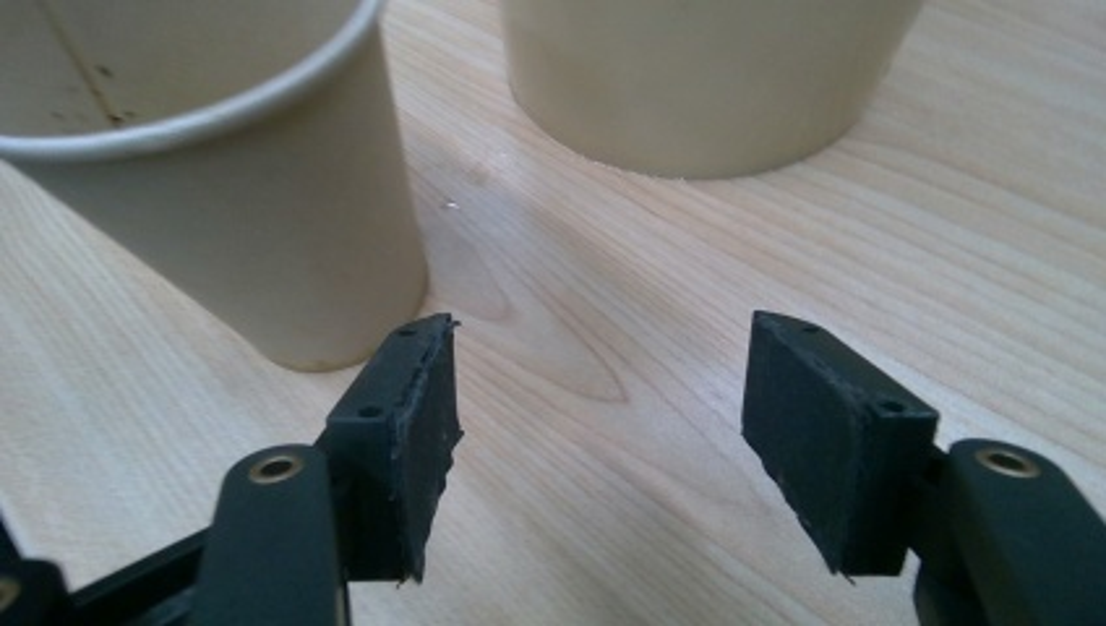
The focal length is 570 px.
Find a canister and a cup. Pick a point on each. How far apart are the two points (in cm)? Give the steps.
Canister: pixel (705, 79), depth ~ 14.9 cm
Cup: pixel (223, 183), depth ~ 8.8 cm
Offset in the image plane ~ 10.1 cm
Depth offset = 14.9 - 8.8 = 6.1 cm
Total distance = sqrt(offset in the image plane**2 + depth offset**2) = sqrt(10.1**2 + 6.1**2) = 11.8 cm
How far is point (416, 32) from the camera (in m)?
0.235
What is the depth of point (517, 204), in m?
0.180
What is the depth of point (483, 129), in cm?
20.0
